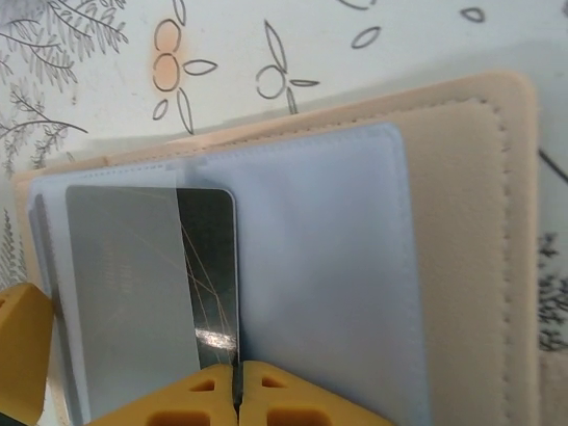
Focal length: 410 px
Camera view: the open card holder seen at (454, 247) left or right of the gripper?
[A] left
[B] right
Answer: B
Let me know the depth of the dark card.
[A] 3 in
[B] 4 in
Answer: B
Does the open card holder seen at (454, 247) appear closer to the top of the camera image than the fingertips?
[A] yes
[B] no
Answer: A
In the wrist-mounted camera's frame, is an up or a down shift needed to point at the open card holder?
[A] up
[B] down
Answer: A
